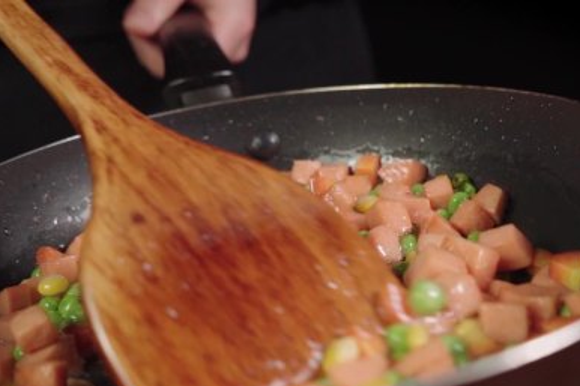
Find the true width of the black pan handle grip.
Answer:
Somewhere near 3.2 centimeters.
